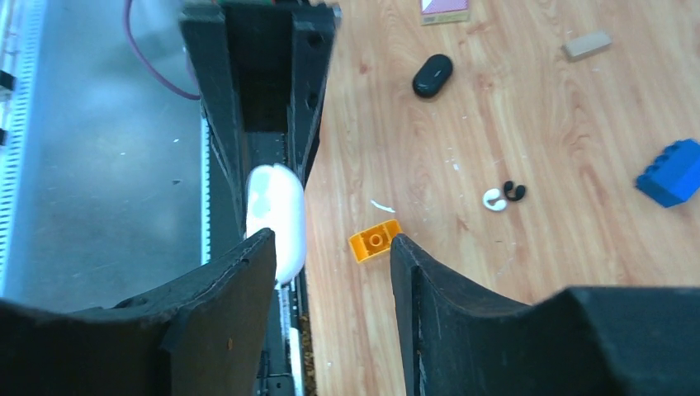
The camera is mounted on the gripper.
<question>versus the smooth white oval charging case at pixel (276, 190), is the earbud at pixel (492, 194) farther or closer in camera depth?</question>
<answer>farther</answer>
<question>which way does the earbud need to move to get to the orange block at pixel (371, 242)? left or right?</question>
<answer>left</answer>
<question>Which way across the photo must the smooth white oval charging case at pixel (276, 190) be dragged so that it reaches the earbud? Answer right or left.</question>
<answer>right</answer>
